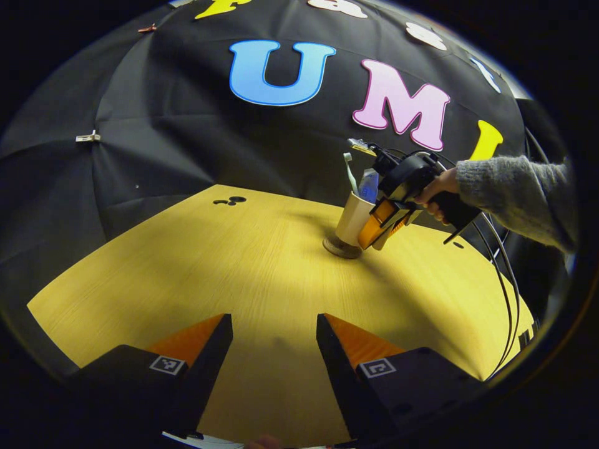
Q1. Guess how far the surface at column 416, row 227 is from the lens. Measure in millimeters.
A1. Around 688 millimeters.

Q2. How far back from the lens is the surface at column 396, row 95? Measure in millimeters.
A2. Estimated at 459 millimeters.

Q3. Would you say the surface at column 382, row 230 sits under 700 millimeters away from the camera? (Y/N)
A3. Y

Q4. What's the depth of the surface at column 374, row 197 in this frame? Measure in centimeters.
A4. 34.9 centimeters or so.

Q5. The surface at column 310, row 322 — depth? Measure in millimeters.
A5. 217 millimeters or so.

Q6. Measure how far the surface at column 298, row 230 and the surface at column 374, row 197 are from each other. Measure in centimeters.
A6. I'd say 19.7 centimeters.

